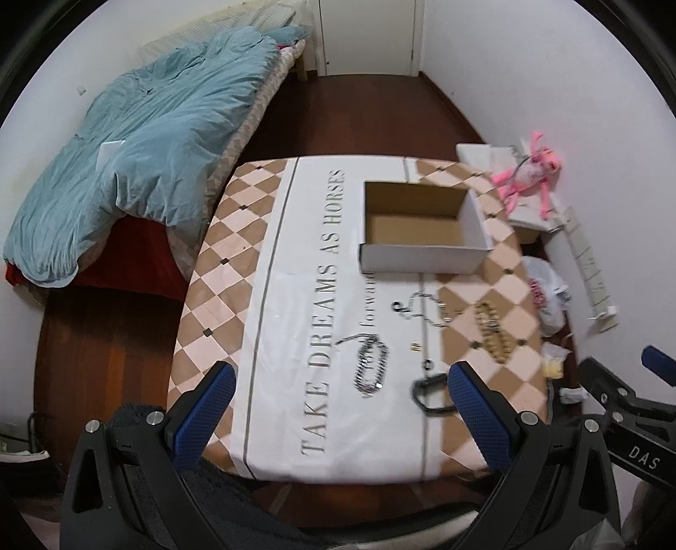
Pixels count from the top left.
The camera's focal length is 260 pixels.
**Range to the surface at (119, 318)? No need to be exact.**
Roughly 86 cm.

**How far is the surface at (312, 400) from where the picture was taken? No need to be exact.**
Around 30 cm.

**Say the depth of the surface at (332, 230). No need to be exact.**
About 42 cm.

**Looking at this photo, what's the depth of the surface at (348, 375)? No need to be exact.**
32 cm.

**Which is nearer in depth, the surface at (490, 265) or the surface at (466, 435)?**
That's the surface at (466, 435).

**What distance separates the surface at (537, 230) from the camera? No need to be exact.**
75 cm or so.

